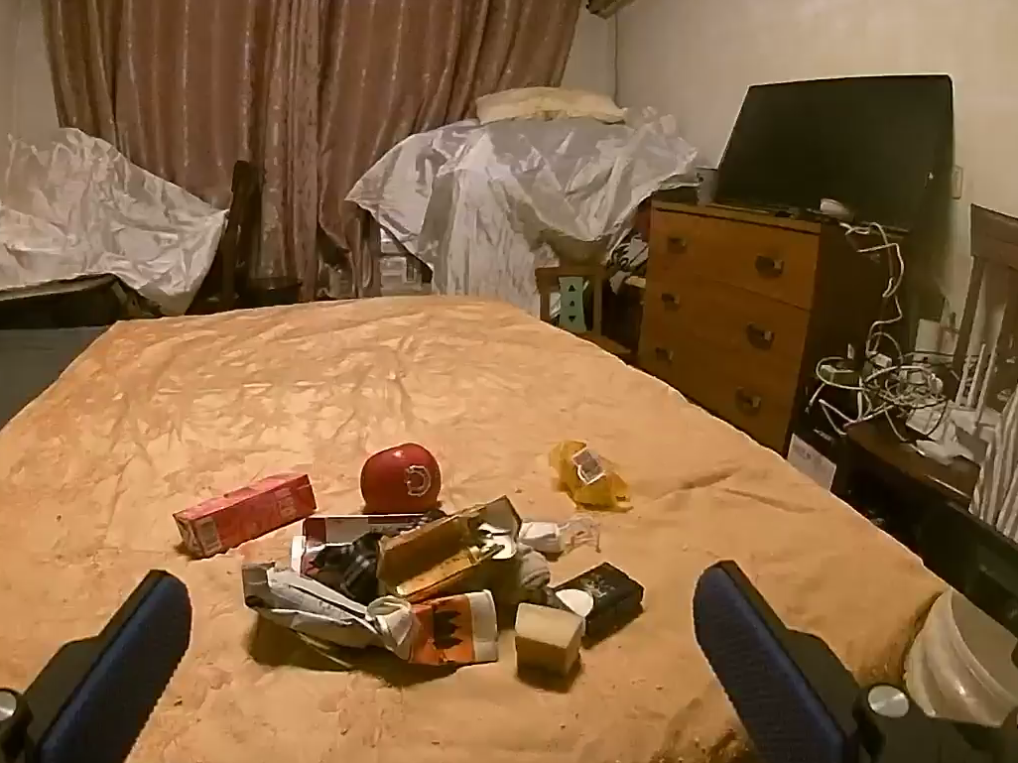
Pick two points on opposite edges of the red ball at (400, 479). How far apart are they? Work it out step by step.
True size: about 7.7 cm
Endpoints: (360, 479), (441, 479)
Size in the image = 441 - 360 = 81 px
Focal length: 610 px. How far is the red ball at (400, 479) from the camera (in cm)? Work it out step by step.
Depth = focal length * true size / size in the image = 610 * 7.7 / 81 = 58.0 cm
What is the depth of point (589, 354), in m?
1.12
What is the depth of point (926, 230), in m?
1.13
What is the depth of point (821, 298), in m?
1.23
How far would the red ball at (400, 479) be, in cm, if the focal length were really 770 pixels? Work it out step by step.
Depth = focal length * true size / size in the image = 770 * 7.7 / 81 = 73.2 cm
